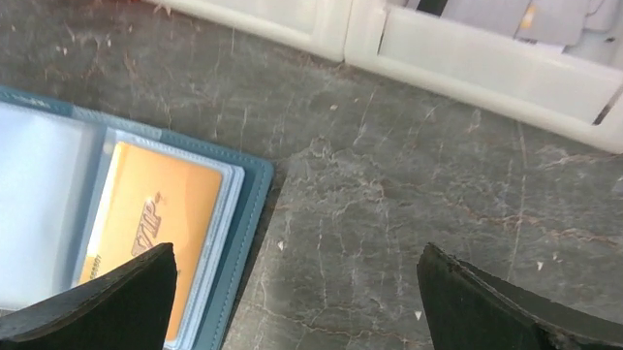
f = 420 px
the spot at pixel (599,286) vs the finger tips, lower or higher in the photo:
lower
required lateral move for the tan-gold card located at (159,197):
left
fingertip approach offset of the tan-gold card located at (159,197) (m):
0.045
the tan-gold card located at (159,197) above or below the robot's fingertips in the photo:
above
